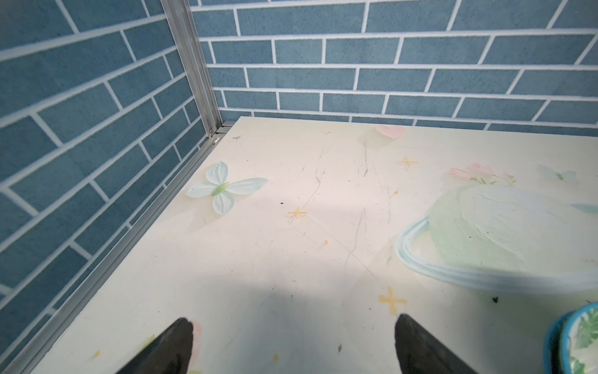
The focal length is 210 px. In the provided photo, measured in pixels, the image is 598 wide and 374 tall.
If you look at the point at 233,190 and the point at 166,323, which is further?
the point at 233,190

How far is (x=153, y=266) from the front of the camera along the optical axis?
222mm

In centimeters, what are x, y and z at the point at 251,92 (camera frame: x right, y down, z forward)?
(-9.1, -20.9, 44.9)

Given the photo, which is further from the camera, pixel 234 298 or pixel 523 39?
pixel 523 39

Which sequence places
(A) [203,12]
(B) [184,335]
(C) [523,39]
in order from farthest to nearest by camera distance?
(A) [203,12]
(C) [523,39]
(B) [184,335]

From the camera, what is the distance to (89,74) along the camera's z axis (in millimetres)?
257

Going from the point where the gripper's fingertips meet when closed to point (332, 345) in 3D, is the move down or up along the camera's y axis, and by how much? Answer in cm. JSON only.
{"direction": "down", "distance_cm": 6.1}

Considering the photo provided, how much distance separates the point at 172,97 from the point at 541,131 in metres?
0.667

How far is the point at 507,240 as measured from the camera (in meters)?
0.225

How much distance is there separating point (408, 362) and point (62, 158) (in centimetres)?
36.3

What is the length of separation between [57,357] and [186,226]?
0.139 m

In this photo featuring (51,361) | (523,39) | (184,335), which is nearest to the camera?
(184,335)

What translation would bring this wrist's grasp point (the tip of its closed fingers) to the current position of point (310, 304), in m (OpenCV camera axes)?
(0.016, 0.040, 0.094)

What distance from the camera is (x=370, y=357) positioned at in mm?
162

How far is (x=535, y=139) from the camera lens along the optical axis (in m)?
0.358

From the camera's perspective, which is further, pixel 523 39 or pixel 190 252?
pixel 523 39

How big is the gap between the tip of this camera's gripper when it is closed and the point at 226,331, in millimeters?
115

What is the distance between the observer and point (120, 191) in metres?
0.310

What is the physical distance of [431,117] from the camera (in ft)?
1.303

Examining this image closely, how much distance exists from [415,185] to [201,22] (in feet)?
1.494

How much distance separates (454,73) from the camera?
0.349 metres

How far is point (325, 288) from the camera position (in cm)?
19.9

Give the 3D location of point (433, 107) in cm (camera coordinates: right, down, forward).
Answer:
(25.9, -15.5, 38.6)

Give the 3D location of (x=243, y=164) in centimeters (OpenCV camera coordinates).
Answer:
(-8.1, -4.8, 33.5)

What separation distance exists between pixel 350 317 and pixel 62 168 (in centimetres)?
34.7

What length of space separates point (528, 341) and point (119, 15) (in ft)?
1.811

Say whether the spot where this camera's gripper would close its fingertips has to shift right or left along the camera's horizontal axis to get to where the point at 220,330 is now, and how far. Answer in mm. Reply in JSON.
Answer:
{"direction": "left", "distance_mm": 62}
